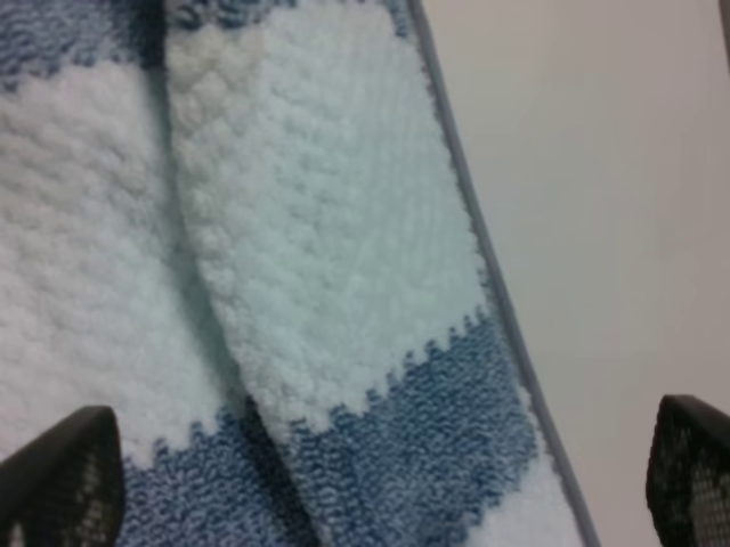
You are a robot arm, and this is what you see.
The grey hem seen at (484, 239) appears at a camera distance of 9 inches.
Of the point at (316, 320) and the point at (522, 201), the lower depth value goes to the point at (316, 320).
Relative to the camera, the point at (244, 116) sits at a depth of 6 inches.
